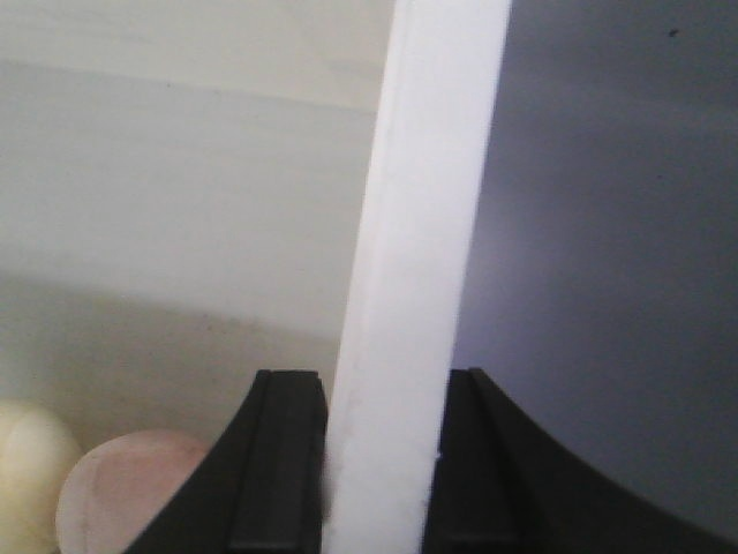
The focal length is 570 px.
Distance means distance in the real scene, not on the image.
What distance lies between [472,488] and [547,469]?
0.01 metres

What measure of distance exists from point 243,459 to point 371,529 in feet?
0.07

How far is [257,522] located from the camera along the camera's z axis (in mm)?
70

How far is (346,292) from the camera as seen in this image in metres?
0.30

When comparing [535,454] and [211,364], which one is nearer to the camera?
[535,454]

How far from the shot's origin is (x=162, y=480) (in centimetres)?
19.5

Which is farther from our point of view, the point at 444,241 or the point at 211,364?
the point at 211,364

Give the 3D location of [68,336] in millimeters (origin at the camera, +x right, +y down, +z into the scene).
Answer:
(-165, 43, 317)

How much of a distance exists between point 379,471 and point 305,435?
0.62 inches

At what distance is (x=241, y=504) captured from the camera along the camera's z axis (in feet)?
0.24

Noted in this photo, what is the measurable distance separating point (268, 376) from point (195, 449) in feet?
0.44

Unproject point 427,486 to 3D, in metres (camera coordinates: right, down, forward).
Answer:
(0.008, 0.030, 0.076)

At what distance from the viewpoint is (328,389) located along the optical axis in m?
0.30

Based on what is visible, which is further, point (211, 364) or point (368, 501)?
point (211, 364)

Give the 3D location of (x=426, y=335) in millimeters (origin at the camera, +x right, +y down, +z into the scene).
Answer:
(8, 11, 78)

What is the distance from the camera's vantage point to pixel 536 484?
0.239 feet

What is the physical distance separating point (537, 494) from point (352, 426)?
0.081ft

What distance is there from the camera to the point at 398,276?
0.08m

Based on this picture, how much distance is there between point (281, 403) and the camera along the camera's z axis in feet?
0.32

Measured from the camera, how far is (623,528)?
6.3 centimetres
